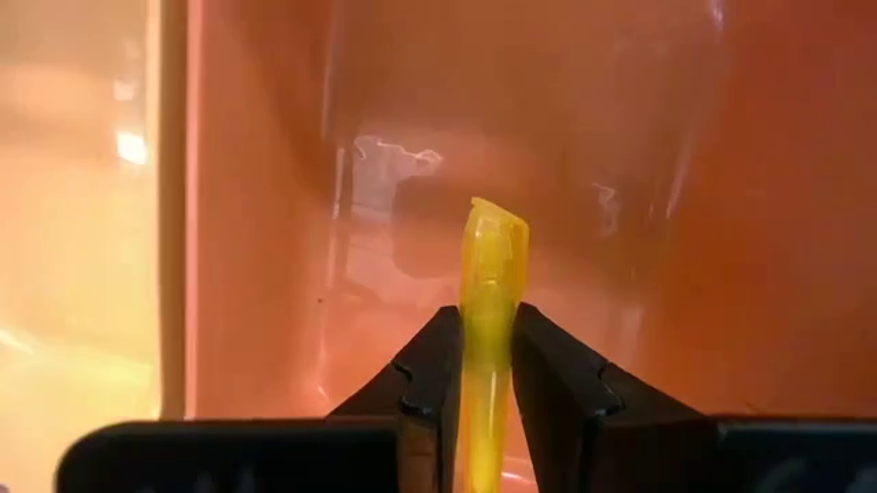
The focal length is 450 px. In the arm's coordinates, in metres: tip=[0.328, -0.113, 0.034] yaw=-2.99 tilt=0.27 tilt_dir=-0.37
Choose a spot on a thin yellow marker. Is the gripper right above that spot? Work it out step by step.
Thin yellow marker: pixel (488, 296)
Where the gripper would land: (484, 324)
Gap right in the image ≈ 0.001 m
Gap up in the image ≈ 0.008 m
Image right, in the arm's axes = (cos(yaw), sin(yaw)) = (cos(-2.99), sin(-2.99)) = (-0.989, -0.151)
Image up, in the arm's axes = (-sin(yaw), cos(yaw)) = (0.151, -0.989)
Move = gap right × image right + gap up × image up = 0.001 × (-0.989, -0.151) + 0.008 × (0.151, -0.989) = (0.000, -0.008) m
New position = tip + move = (0.328, -0.113) + (0.000, -0.008) = (0.328, -0.121) m
Length of the move = √(0.000² + (-0.008)²) = 0.008 m
Lined up (within 0.02 m)? 0.008 < 0.02, so yes
